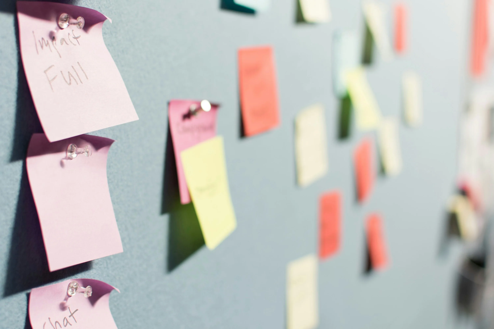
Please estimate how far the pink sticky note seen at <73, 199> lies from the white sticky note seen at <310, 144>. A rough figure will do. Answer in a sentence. Measured point to point, the pink sticky note seen at <73, 199> and the white sticky note seen at <310, 144> are 26 cm apart.
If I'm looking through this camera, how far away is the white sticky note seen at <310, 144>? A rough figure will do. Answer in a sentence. Looking through the camera, the white sticky note seen at <310, 144> is about 53 cm away.
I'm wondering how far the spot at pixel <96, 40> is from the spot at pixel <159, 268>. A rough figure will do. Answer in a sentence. From the spot at pixel <159, 268> to the spot at pixel <96, 40> it is 16 cm.
